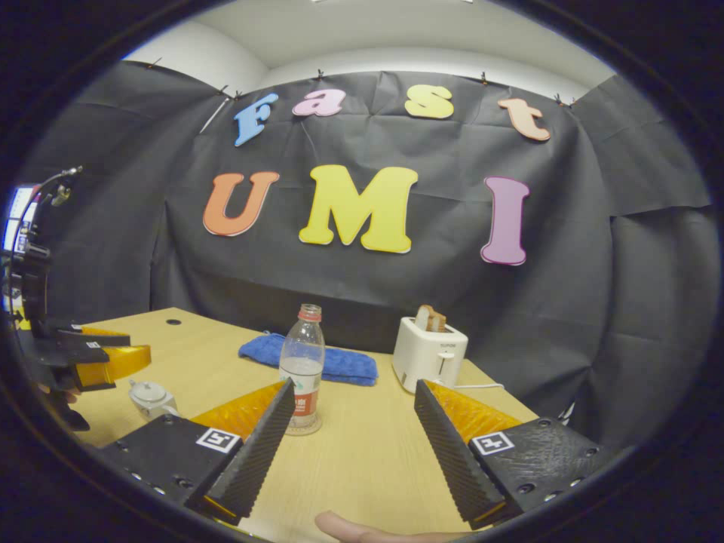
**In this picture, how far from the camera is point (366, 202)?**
71.4 centimeters.

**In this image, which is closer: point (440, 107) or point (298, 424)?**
Point (298, 424).

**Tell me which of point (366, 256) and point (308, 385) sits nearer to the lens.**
Point (308, 385).

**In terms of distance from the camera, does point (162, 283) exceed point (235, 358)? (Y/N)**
Y.

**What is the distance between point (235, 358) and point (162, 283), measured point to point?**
78.7 centimeters.

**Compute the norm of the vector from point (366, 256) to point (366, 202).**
18.9 centimeters.

